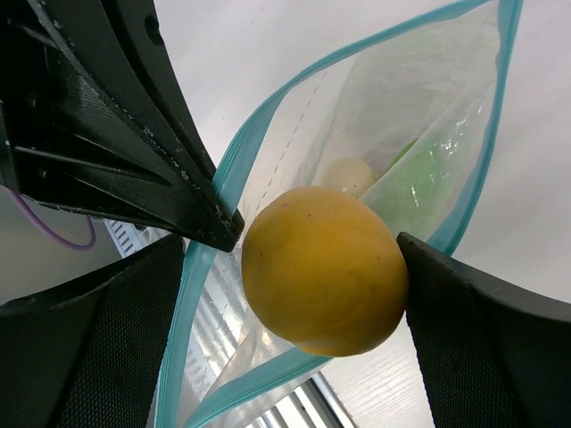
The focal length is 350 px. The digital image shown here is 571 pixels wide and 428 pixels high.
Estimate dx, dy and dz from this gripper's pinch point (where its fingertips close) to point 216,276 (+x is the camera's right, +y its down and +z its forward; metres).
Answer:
(-0.088, 0.057, 0.274)

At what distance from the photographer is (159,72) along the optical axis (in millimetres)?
119

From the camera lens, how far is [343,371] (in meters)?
0.355

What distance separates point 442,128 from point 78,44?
0.308m

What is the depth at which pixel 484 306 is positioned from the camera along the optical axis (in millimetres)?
81

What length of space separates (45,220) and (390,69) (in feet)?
1.836

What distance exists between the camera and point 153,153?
0.388 feet

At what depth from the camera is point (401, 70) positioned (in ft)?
1.131

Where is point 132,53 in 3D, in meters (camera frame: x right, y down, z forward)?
(-0.051, -0.053, 0.112)

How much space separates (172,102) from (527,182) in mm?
303

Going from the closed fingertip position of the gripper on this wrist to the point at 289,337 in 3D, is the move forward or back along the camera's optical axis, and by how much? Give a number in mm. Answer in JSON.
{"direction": "back", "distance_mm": 28}

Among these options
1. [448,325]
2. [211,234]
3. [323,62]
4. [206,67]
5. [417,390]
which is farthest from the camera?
[206,67]

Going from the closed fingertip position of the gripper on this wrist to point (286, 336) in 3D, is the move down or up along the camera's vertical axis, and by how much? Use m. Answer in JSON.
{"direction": "down", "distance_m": 0.025}

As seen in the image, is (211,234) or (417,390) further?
(417,390)

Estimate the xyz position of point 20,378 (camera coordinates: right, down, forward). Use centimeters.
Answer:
(-5.0, 3.0, 6.4)

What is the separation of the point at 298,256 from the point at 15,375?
0.076 meters

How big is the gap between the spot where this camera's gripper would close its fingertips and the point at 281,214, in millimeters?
28

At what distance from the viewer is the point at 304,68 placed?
1.266ft

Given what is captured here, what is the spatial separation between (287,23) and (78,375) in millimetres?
411

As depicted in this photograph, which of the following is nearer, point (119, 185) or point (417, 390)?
point (119, 185)

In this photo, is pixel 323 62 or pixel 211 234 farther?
pixel 323 62

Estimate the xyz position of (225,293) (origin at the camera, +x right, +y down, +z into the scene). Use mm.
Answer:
(-77, 93, 415)

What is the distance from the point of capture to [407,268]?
13.1 centimetres

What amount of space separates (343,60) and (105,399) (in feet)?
1.200

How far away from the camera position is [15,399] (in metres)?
0.065

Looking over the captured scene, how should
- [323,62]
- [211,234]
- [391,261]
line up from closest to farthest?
[391,261], [211,234], [323,62]

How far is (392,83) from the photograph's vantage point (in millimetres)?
349
